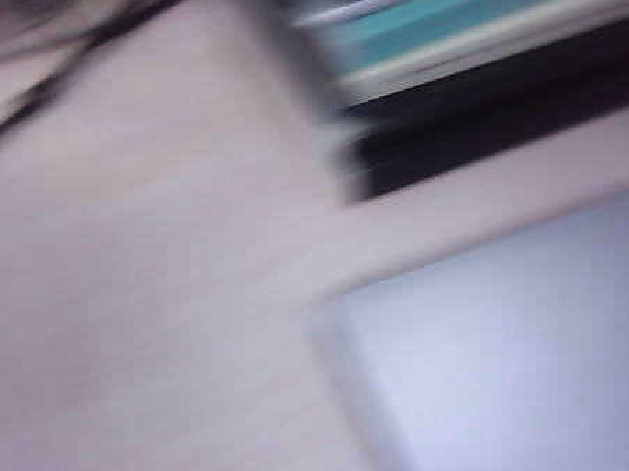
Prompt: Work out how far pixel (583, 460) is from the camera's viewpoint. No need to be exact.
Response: 299mm, roughly.

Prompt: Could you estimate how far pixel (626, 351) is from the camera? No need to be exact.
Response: The depth is 327mm.

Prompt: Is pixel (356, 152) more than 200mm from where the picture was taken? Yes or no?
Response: Yes.

